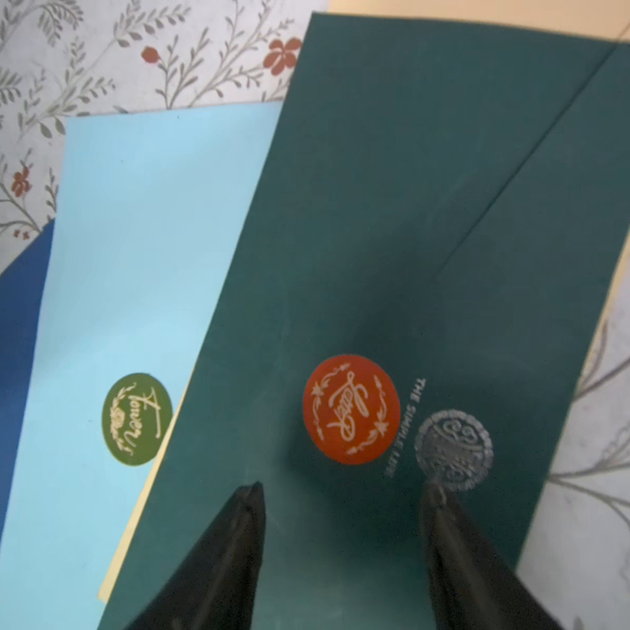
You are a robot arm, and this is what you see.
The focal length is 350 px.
Can you estimate how wide the orange seal at (350,409) actually is (metres)? Answer in a sentence. -> A gripper closing on the orange seal at (350,409) needs an opening of about 0.03m.
Not the length, the width: how wide is the silver stamp (metres)? Answer in a sentence. -> The estimated width of the silver stamp is 0.02m.
The orange seal at (350,409) vs the green seal at (136,418), which is nearer the lens? Answer in a sentence. -> For the orange seal at (350,409) versus the green seal at (136,418), closer to the camera is the orange seal.
Measure the silver stamp at (453,450) to the orange seal at (350,409), straight line. Report lengths in metres. Reply in plain English. -> Straight-line distance, the silver stamp to the orange seal at (350,409): 0.03m.
